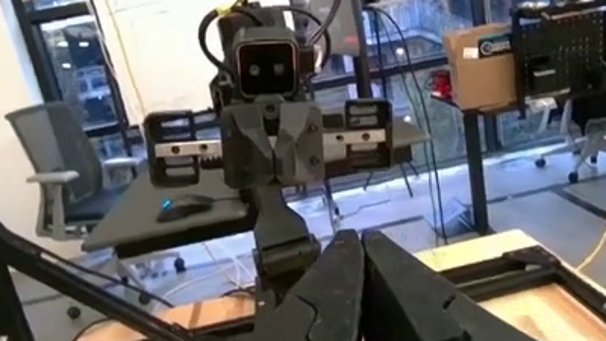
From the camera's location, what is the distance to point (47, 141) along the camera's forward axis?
2684mm

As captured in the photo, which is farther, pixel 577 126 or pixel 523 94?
pixel 577 126

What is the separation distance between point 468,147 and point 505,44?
604 millimetres

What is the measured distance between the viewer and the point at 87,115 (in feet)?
11.334

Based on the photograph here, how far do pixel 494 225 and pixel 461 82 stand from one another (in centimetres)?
92.0

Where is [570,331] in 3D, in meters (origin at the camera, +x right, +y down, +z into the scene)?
(0.322, 0.193, 0.576)

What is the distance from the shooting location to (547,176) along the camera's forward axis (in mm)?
3246

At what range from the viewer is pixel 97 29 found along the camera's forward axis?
3.094 m

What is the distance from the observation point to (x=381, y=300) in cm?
8.1

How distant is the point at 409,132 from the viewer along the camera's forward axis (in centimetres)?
111.1

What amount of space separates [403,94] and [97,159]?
6.895 feet

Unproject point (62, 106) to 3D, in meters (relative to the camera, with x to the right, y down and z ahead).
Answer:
(-1.398, -0.371, 2.874)

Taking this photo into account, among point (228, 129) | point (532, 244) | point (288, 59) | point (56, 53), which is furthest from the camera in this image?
point (56, 53)

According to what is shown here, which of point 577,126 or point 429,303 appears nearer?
point 429,303

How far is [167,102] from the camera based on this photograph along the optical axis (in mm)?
3167

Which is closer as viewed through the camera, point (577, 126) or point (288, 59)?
point (288, 59)

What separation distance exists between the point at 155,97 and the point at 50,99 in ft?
2.780

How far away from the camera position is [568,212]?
105.62 inches

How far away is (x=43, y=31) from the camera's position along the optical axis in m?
3.351

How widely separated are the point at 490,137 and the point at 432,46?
78.4 cm

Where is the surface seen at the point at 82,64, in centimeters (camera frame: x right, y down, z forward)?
(-151.7, -73.2, 339.2)

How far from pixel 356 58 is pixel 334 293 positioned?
1.069m

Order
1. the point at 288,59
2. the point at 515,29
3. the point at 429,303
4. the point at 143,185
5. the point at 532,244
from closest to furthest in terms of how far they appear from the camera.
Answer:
1. the point at 429,303
2. the point at 288,59
3. the point at 532,244
4. the point at 143,185
5. the point at 515,29
